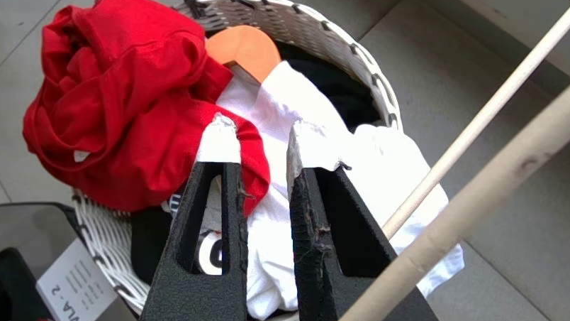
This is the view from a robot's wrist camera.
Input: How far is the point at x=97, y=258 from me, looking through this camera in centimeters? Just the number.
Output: 46.8
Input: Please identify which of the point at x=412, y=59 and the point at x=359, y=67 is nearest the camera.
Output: point at x=359, y=67
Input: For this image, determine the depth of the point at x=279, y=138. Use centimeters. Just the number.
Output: 44.4
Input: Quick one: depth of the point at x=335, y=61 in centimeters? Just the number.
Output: 49.5
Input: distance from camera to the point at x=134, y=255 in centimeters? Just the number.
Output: 49.0
